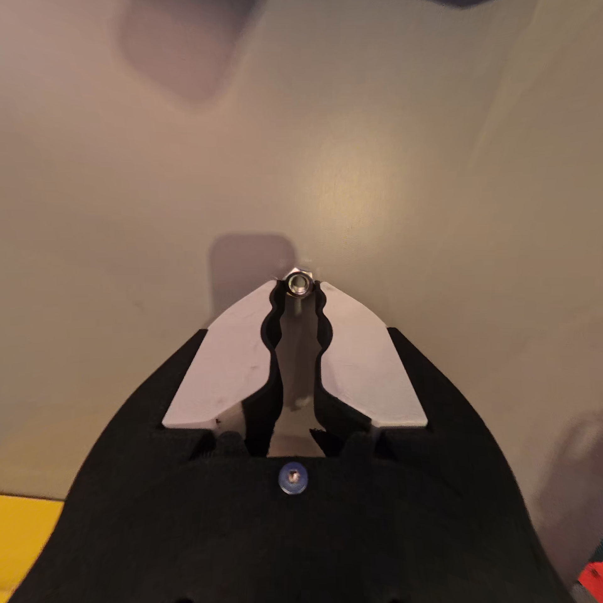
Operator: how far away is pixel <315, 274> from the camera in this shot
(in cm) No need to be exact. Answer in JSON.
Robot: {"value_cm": 15}
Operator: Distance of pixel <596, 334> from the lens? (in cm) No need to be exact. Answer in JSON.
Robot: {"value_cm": 15}
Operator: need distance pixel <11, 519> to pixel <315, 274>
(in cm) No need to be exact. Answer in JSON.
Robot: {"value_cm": 26}
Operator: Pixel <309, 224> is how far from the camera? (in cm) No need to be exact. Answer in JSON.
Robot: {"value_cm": 14}
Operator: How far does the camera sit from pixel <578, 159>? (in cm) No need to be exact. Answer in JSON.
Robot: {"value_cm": 13}
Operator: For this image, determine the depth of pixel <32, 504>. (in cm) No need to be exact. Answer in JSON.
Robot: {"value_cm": 18}
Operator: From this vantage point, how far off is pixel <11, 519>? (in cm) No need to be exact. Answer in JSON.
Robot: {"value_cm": 17}
